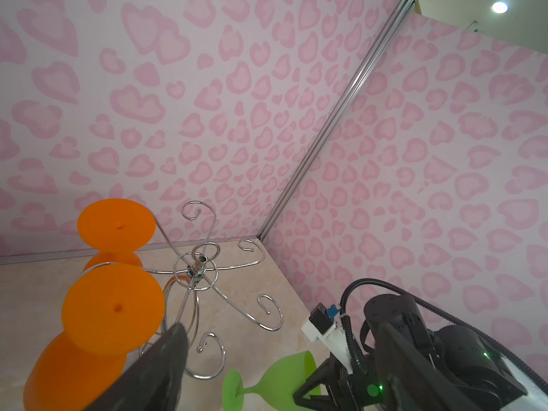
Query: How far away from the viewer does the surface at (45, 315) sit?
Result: 45.1 centimeters
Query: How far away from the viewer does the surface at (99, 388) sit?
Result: 24.8 centimeters
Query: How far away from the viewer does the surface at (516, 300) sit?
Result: 55.1 centimeters
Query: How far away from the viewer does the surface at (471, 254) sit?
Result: 61.0 centimeters
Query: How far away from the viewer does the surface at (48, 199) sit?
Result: 49.2 centimeters
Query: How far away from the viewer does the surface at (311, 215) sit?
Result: 93.2 centimeters
